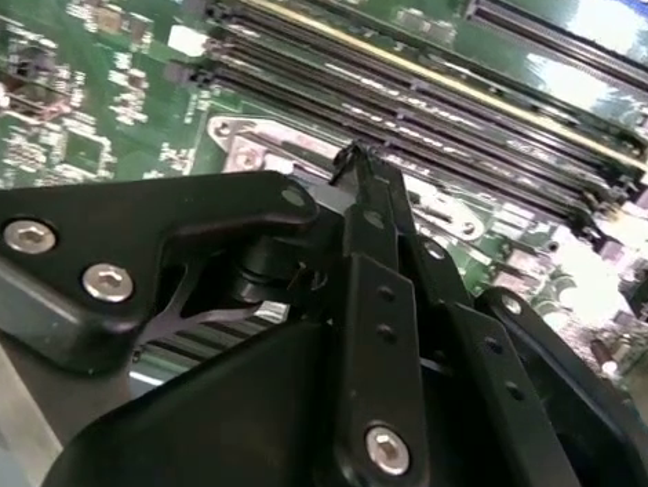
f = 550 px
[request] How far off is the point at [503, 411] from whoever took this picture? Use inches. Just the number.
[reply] 3.2
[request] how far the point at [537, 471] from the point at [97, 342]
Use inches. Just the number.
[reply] 2.4
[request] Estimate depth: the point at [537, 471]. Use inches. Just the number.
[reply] 2.9
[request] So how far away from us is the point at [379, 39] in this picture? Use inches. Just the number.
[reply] 6.6
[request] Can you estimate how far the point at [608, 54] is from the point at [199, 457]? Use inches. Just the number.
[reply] 6.2
